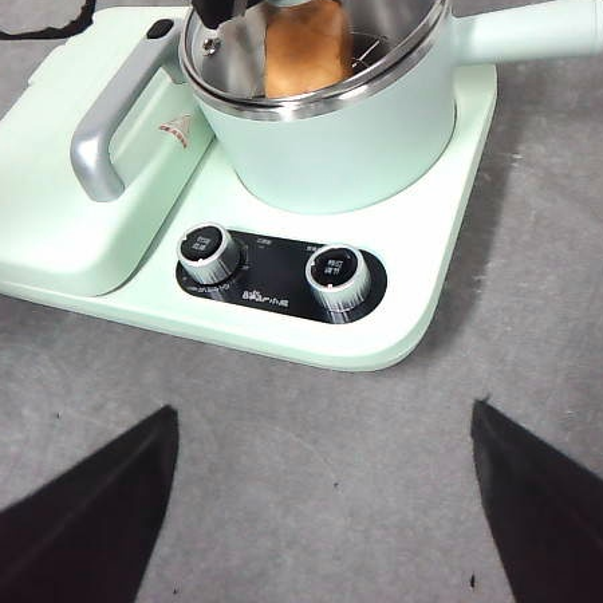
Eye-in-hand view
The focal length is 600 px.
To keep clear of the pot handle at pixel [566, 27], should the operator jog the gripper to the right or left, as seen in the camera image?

Left.

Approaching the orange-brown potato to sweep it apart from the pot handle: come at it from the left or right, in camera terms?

Right.

